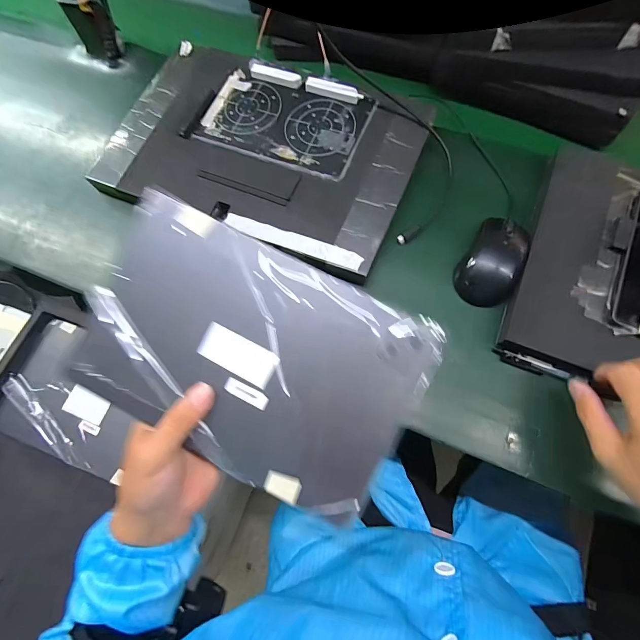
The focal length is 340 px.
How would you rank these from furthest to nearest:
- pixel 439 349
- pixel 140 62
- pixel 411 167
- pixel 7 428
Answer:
pixel 140 62 → pixel 7 428 → pixel 411 167 → pixel 439 349

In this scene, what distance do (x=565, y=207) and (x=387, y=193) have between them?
0.200 metres

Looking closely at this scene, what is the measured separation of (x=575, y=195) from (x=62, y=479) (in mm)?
711

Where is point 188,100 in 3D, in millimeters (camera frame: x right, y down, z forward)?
(-175, -294, 457)

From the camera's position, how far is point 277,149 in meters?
0.427

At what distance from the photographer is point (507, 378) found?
36.4 centimetres

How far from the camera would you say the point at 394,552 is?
0.362 meters

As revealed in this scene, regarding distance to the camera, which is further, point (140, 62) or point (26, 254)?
point (140, 62)

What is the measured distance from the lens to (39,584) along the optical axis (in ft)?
1.335

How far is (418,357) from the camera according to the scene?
259mm

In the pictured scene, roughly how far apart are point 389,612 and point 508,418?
0.211 m

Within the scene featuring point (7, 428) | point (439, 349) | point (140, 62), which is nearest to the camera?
point (439, 349)

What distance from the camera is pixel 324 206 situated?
1.322ft

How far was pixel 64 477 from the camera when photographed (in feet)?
1.439

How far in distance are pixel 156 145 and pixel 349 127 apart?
0.815 ft

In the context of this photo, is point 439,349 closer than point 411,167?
Yes

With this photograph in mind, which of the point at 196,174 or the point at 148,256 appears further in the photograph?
the point at 196,174

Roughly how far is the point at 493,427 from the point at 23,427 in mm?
591

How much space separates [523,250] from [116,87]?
2.028 ft

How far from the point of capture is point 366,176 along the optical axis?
41.1 cm

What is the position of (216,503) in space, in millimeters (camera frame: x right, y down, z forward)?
(-215, 384, 713)

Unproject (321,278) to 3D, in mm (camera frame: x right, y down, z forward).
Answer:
(1, -32, 265)

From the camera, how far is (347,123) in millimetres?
430
